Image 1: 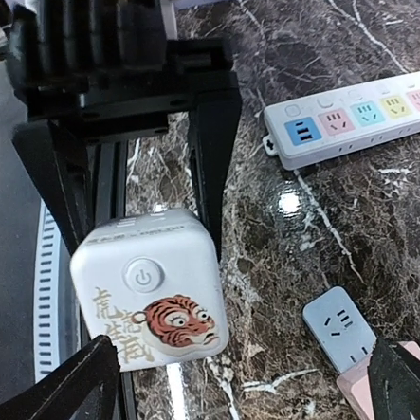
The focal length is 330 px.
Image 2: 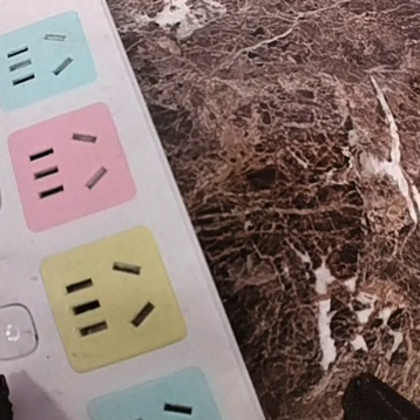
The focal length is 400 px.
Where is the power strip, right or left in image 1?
Right.
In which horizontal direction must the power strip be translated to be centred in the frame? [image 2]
Right.
